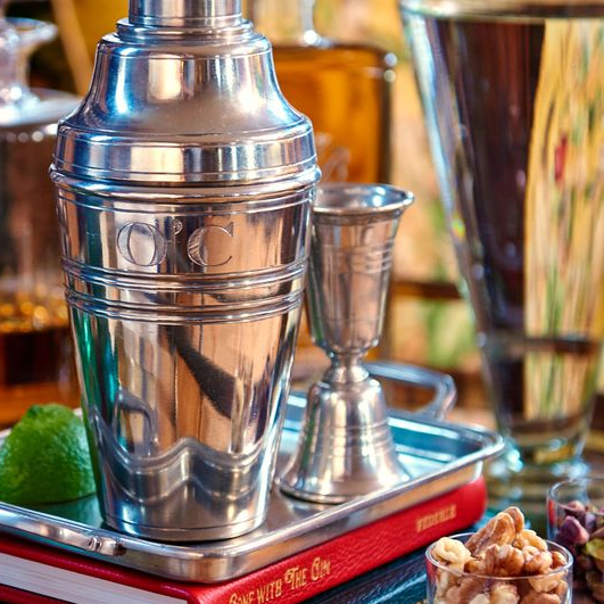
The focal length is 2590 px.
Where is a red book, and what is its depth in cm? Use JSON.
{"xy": [185, 600], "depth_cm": 95.0}
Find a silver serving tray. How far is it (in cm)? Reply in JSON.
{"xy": [208, 561], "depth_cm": 95.7}
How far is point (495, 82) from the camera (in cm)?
120.7
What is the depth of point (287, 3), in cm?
126.4
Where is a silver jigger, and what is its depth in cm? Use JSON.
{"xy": [347, 338], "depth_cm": 105.7}
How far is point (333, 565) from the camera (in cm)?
101.9
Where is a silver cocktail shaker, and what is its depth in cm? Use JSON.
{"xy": [183, 251], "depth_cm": 93.4}
